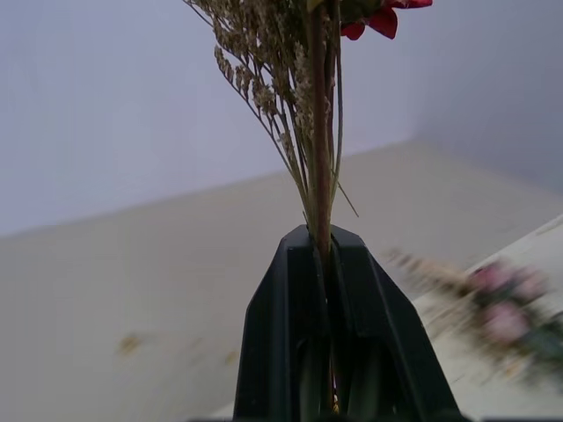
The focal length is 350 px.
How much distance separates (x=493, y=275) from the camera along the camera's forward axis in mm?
353

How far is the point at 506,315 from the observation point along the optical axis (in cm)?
32.1

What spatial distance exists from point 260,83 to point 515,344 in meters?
0.359

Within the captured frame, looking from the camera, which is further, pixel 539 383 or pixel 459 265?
pixel 459 265

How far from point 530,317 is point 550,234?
1.087ft

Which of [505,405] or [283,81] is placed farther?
[505,405]

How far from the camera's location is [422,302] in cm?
41.2

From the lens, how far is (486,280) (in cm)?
35.4

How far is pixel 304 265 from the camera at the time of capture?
2.97 inches

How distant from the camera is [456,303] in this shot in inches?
16.15

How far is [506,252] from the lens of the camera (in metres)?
0.517

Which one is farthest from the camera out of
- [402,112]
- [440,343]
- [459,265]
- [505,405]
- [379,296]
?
[402,112]

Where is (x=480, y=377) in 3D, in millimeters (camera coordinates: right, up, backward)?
(193, -158, -331)

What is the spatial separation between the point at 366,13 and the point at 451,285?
42.8 cm

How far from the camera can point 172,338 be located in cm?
36.3

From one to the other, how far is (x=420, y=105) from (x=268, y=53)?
35.43 inches

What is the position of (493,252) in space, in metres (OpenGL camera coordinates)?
(0.319, -0.056, -0.514)

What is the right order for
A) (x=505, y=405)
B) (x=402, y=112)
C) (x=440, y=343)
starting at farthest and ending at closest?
(x=402, y=112)
(x=440, y=343)
(x=505, y=405)

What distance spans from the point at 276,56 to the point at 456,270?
467mm

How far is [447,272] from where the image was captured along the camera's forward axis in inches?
18.15

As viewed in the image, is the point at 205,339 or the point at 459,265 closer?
the point at 205,339

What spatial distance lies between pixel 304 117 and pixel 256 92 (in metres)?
0.018

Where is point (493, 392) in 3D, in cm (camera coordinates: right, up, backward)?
(19.8, -16.6, -31.8)
